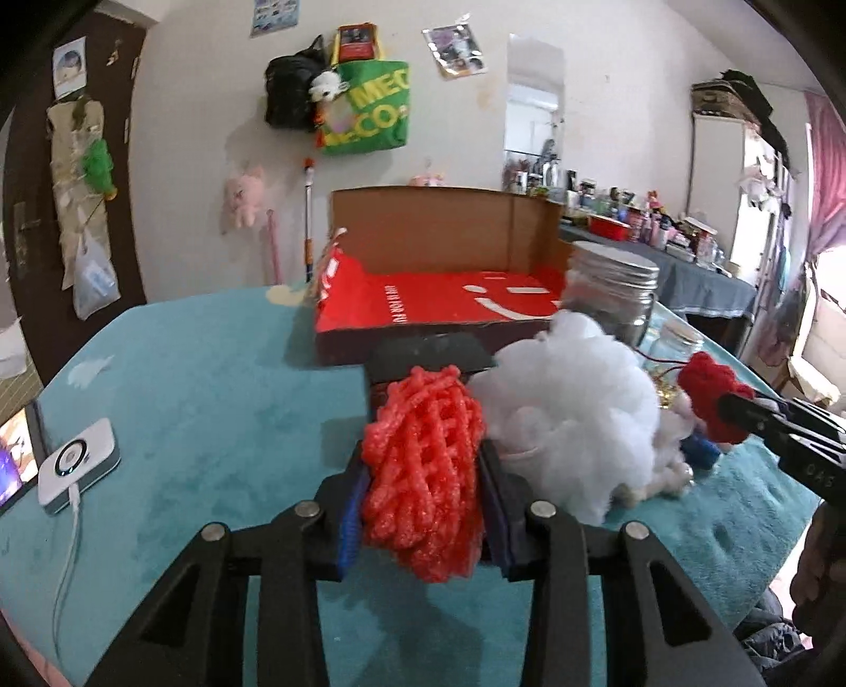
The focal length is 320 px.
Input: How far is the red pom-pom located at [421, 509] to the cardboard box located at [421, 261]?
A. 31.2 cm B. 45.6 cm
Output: B
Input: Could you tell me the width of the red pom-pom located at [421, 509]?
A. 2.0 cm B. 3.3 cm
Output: B
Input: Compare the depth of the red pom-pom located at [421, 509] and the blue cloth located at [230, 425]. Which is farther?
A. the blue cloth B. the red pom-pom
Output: A
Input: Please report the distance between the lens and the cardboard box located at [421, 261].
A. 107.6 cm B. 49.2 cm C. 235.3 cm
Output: B
